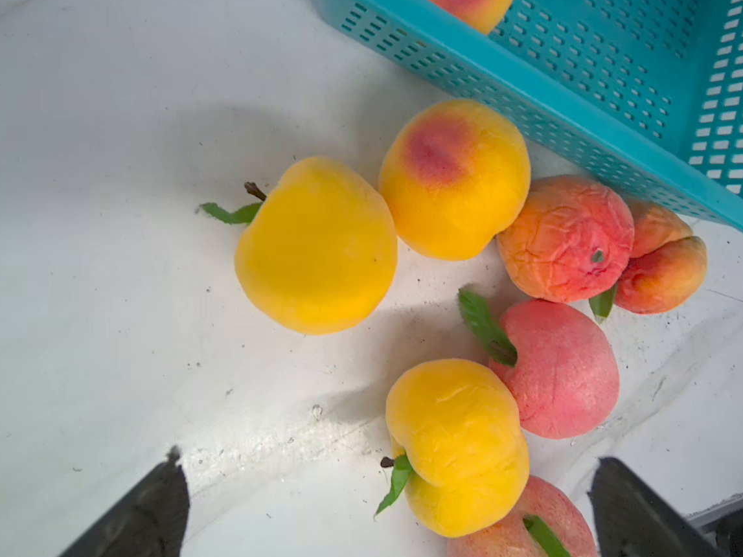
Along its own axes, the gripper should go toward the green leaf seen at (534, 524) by 84mm to the right and 147mm down.
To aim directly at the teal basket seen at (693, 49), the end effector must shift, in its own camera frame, up.
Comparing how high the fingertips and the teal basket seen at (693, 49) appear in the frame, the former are lower.
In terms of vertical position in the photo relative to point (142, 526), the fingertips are further up.
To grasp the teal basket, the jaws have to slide right.
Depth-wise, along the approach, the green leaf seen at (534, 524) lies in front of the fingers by 78mm.
